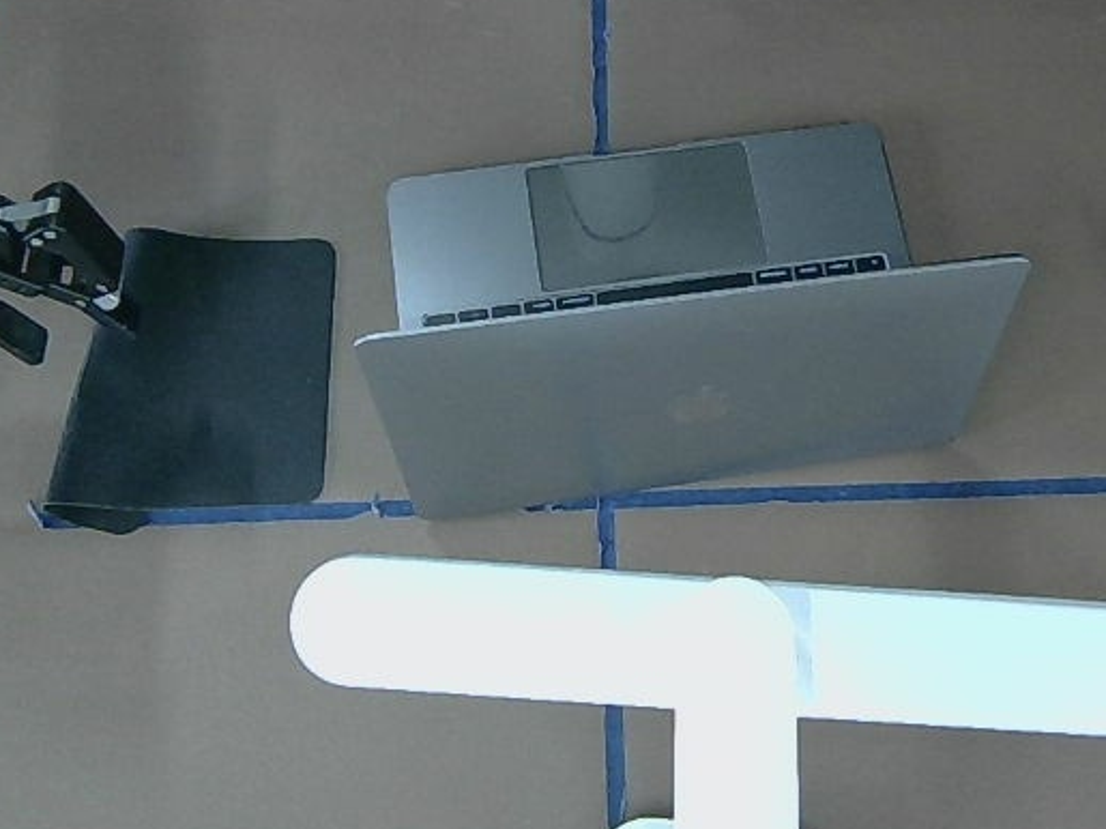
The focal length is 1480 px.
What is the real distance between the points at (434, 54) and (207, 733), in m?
0.44
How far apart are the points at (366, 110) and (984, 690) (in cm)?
61.1
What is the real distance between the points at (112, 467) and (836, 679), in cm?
50.9
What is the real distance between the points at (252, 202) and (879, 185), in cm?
38.4
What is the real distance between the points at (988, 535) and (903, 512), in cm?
5.0
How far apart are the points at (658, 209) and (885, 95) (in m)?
0.17
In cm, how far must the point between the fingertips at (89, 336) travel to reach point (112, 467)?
7.5
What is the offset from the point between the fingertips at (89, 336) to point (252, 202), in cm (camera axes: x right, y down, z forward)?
5.4, -8.0, 10.8
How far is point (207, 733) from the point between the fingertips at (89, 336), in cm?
22.0
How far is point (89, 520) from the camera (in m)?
0.81
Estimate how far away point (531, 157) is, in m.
0.92
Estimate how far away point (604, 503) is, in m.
0.83
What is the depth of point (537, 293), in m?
0.88
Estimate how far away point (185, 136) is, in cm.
92.0
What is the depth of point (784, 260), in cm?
89.0
